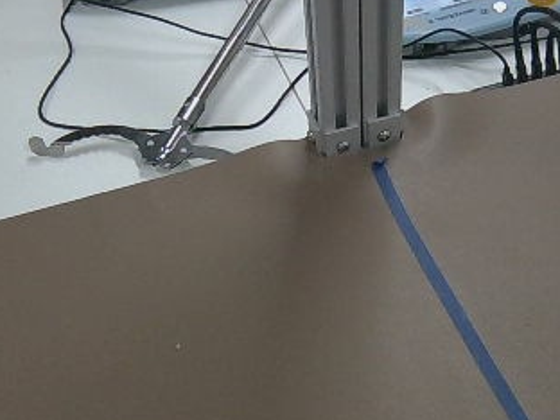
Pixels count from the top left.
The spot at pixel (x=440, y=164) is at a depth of 605 millimetres.
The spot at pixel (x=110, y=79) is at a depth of 885 millimetres.
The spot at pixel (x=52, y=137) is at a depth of 830 millimetres.
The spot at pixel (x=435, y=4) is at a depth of 887 millimetres.
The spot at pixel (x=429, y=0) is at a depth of 893 millimetres.
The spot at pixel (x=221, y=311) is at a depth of 531 millimetres.
